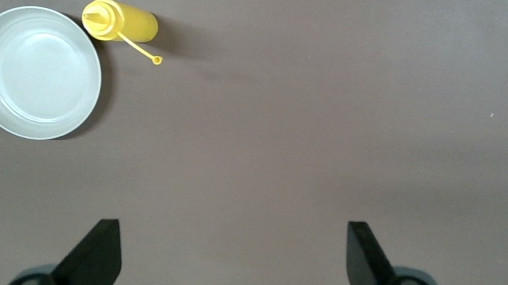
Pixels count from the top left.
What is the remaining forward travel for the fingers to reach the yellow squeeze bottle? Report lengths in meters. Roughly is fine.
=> The remaining forward travel before the fingers are even with the yellow squeeze bottle is 0.28 m.
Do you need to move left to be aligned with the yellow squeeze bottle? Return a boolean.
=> True
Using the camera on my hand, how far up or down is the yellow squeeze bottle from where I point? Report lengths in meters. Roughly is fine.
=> In the eye-in-hand camera, the up/down gap between the gripper's aim and the yellow squeeze bottle is 0.10 m up.
